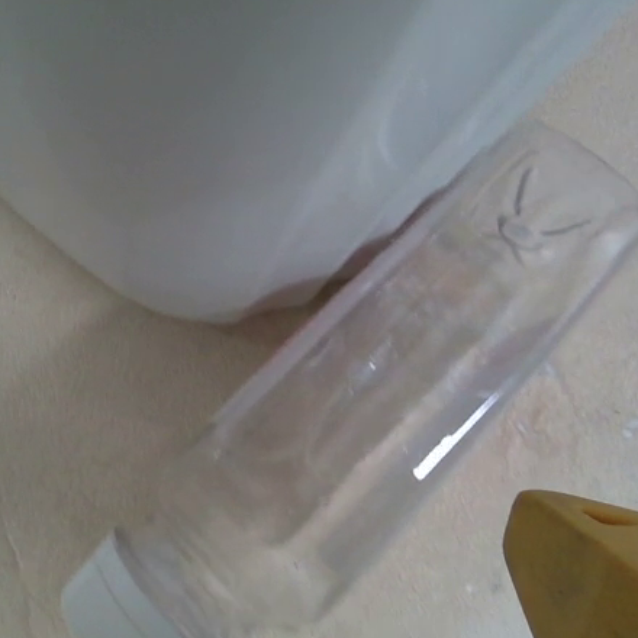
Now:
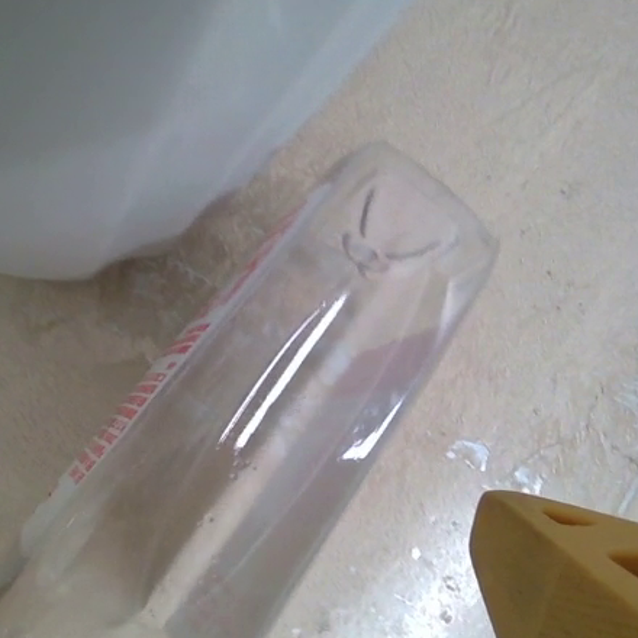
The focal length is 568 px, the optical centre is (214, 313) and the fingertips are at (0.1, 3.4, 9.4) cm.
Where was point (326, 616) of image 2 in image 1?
[500, 577]
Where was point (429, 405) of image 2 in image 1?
[600, 383]
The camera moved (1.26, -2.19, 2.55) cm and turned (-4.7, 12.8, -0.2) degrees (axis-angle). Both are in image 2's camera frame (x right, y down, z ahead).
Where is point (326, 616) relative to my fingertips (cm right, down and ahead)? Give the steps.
Match in image 1: (500, 577)
Lens distortion: small
Without the rotation = (500, 577) rotated by (4.7, -12.8, 0.2) degrees = (348, 505)
Shift in y = 505 - 616 = -111 px
Pixels from centre = 505 - 313 = 192 px
Depth = (focal length * move down - pixels from centre * move ahead) / shift = (568 * (-2.19) - 192 * 2.55) / (-111) = (-1243.92 - 489.6) / (-111) = -1733.52 / (-111) = 15.6 cm
Right of the camera = (x - centre x) * depth / focal length = (326 - 214) * 15.6 / 568 = 3.1 cm
Down from the camera = (y - centre y) * depth / focal length = (616 - 313) * 15.6 / 568 = 8.3 cm
From the fingertips = (right, down, depth) - fingertips = (3.1, 8.3, 15.6) - (0.1, 3.4, 9.4) = (3.0, 4.9, 6.2) cm
Is that point where the fingertips would close? no
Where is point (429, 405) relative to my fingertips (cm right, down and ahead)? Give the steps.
Match in image 1: (600, 383)
Lens distortion: small
Without the rotation = (600, 383) rotated by (4.7, -12.8, 0.2) degrees = (435, 332)
Shift in y = 332 - 405 = -73 px
Pixels from centre = 332 - 313 = 19 px
Depth = (focal length * move down - pixels from centre * move ahead) / shift = (568 * (-2.19) - 19 * 2.55) / (-73) = (-1243.92 - 48.45) / (-73) = -1292.37 / (-73) = 17.7 cm
Right of the camera = (x - centre x) * depth / focal length = (429 - 214) * 17.7 / 568 = 6.7 cm
Down from the camera = (y - centre y) * depth / focal length = (405 - 313) * 17.7 / 568 = 2.9 cm
From the fingertips = (right, down, depth) - fingertips = (6.7, 2.9, 17.7) - (0.1, 3.4, 9.4) = (6.6, -0.5, 8.3) cm
Is that point where the fingertips would close? no
